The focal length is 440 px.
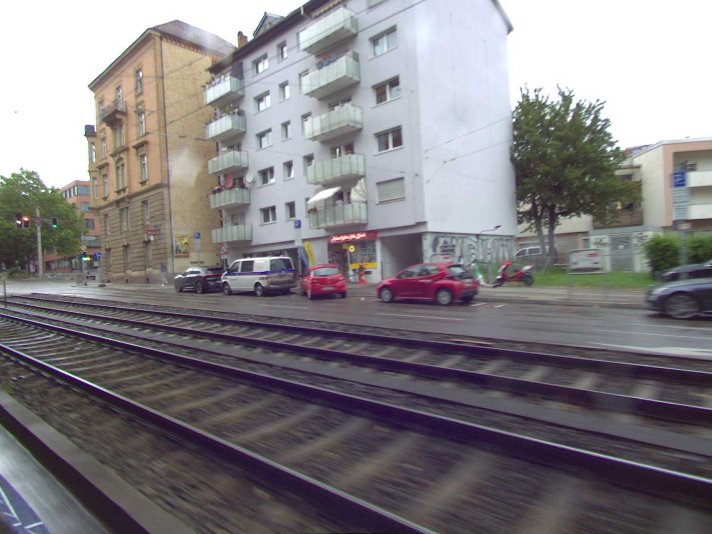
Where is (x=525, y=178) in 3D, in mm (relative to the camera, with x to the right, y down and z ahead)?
(12274, -6223, 32304)

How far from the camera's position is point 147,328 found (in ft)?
54.6

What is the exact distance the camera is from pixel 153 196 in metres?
36.2

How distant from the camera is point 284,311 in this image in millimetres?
21896

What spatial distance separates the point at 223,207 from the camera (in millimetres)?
33313

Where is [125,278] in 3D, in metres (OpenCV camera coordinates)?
(-21.43, 1.04, 40.91)

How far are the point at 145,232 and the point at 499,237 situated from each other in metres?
28.9

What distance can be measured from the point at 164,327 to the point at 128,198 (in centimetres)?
2814

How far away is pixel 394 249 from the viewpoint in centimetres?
2661

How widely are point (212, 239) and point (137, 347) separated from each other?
90.3ft

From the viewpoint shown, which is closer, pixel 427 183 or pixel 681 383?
pixel 681 383

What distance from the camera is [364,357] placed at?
9.54 m

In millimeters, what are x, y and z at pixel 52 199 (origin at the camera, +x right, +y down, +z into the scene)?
(-53127, -11525, 77022)

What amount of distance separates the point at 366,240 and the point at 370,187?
2922 millimetres

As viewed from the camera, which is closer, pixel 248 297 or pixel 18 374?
pixel 18 374

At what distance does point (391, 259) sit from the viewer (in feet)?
86.4

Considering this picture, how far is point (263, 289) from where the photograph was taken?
22165 millimetres

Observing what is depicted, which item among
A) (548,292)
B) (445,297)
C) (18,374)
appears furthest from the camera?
(548,292)

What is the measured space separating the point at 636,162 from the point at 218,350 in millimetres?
43319

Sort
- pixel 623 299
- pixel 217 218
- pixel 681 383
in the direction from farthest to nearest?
pixel 217 218 → pixel 623 299 → pixel 681 383

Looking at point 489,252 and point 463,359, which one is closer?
point 463,359

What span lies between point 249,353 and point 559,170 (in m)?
26.3

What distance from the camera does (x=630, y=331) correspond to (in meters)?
11.5
